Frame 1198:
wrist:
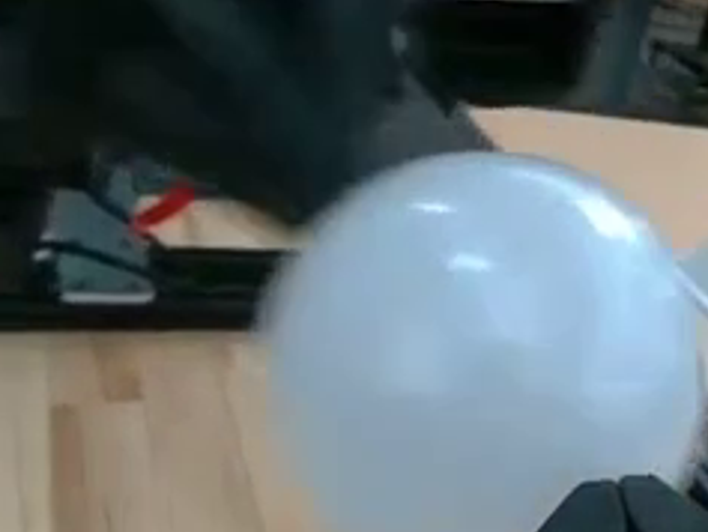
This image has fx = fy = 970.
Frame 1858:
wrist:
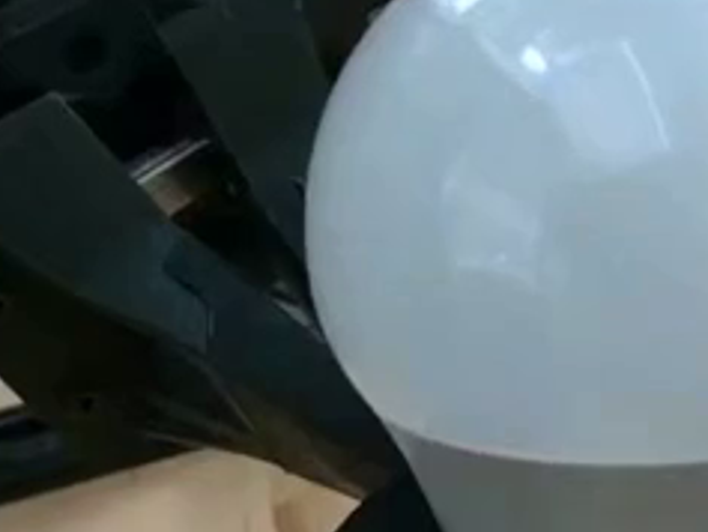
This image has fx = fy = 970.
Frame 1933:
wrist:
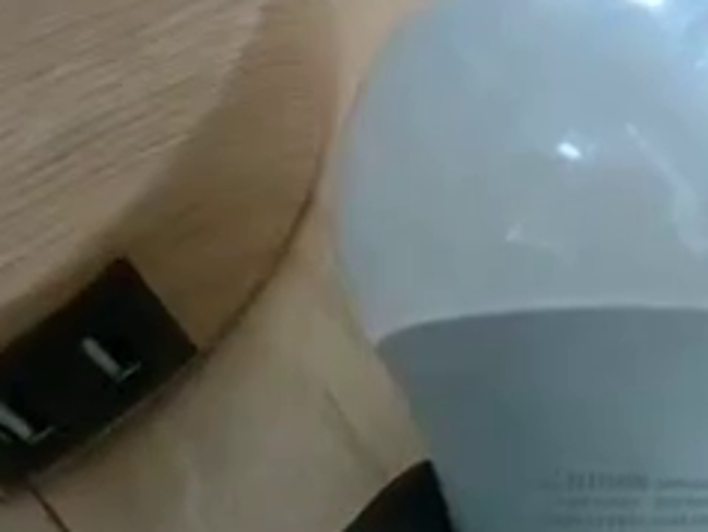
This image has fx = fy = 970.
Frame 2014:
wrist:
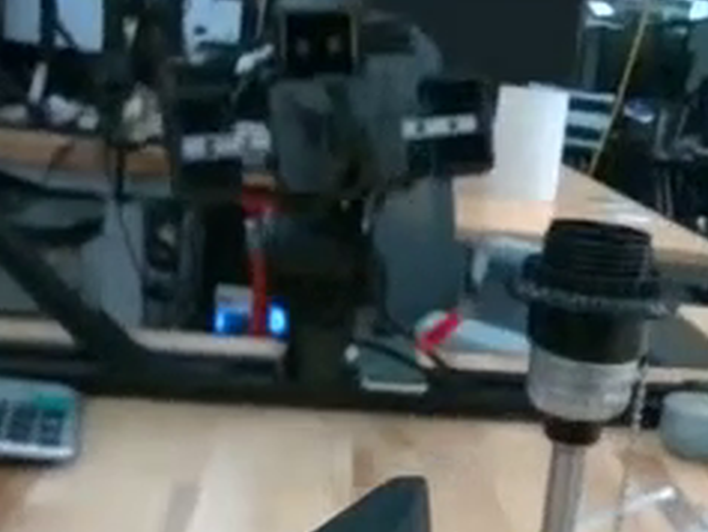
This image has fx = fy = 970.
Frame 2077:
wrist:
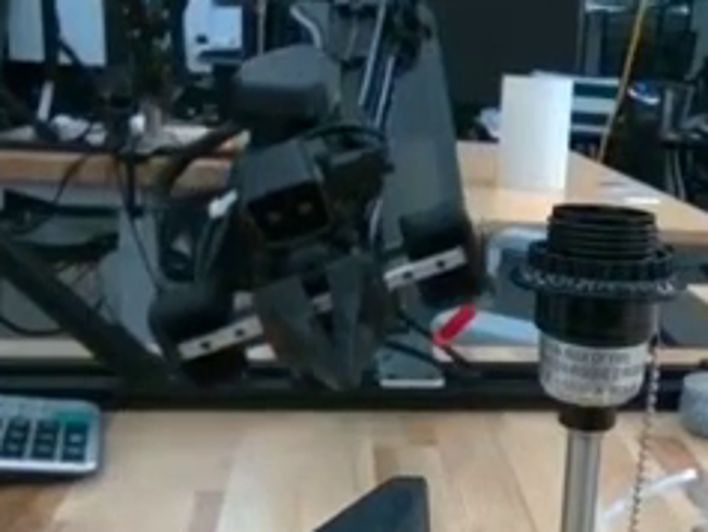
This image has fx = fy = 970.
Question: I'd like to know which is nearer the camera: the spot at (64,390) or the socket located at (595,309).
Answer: the socket located at (595,309)

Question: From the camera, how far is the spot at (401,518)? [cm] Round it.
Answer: roughly 9 cm

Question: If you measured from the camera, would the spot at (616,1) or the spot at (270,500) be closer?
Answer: the spot at (270,500)

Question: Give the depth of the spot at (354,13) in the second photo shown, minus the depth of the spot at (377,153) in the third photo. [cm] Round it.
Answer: 7 cm

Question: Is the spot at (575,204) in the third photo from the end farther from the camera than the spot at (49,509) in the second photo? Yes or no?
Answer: no

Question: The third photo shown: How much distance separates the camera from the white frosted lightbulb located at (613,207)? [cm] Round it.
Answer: roughly 7 cm

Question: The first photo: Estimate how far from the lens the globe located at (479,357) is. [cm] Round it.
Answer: roughly 12 cm

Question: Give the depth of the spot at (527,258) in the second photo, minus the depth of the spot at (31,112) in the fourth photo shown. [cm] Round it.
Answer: -223 cm

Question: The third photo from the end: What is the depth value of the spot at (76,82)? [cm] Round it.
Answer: roughly 12 cm

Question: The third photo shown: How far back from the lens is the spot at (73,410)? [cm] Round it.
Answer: roughly 12 cm

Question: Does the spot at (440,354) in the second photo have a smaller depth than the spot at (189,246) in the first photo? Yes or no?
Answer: yes

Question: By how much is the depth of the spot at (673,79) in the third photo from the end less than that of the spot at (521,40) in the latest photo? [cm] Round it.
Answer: 186 cm

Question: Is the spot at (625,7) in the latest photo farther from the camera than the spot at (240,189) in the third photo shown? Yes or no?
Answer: yes

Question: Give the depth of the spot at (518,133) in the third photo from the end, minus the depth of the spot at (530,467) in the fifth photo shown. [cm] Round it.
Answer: -56 cm

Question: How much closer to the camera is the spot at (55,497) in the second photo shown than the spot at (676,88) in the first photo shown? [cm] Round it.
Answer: 310 cm

